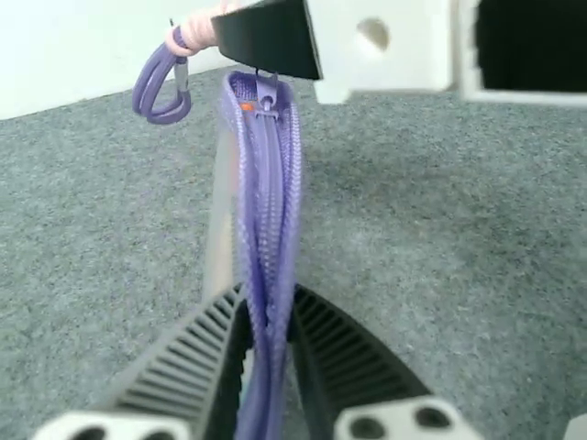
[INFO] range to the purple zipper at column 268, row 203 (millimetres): 119
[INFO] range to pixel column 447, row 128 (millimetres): 385
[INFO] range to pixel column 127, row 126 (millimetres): 363
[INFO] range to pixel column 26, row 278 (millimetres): 295
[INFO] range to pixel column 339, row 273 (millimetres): 309
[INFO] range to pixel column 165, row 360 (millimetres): 91
